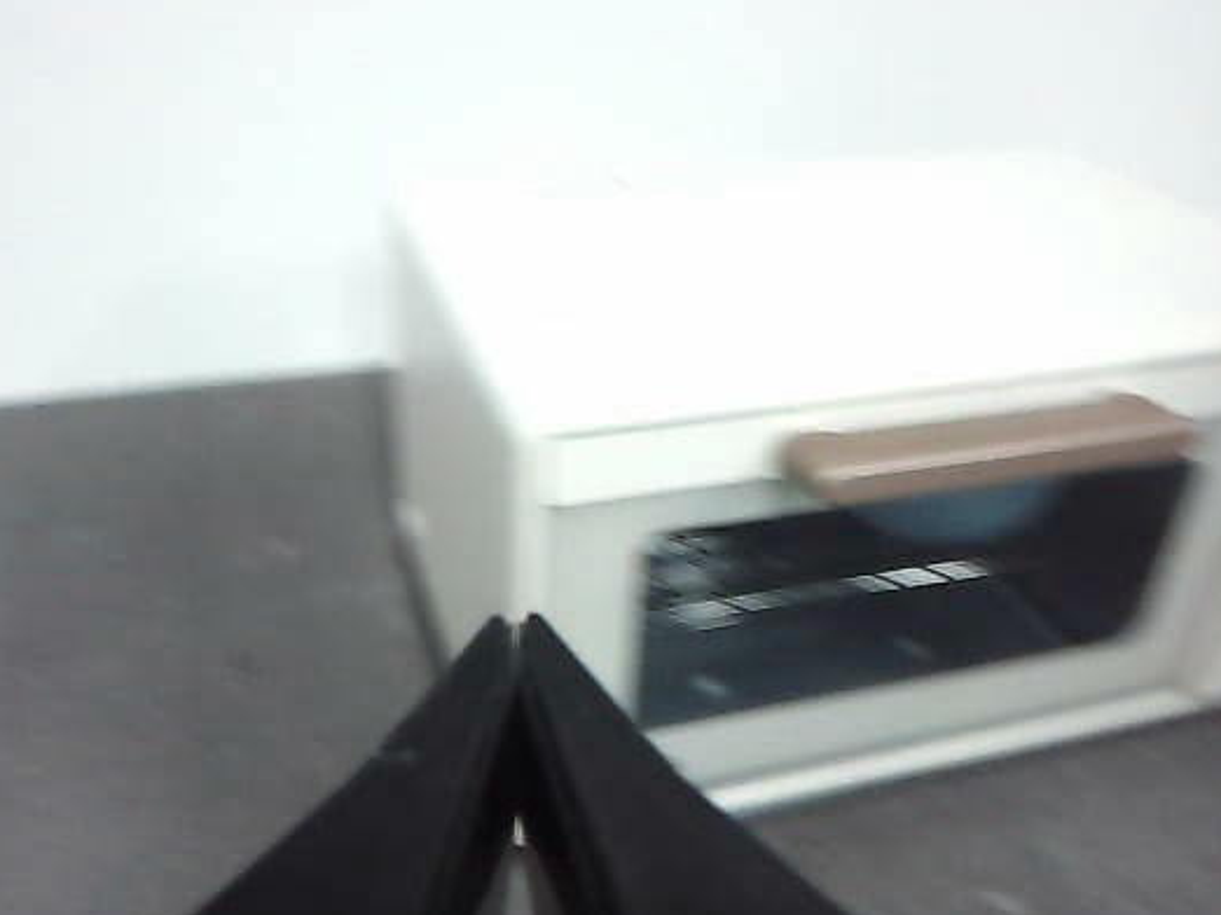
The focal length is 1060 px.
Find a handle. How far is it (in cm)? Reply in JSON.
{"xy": [1116, 431], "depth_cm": 33.3}
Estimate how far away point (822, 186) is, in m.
0.513
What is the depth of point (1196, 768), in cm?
47.1
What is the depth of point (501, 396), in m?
0.329
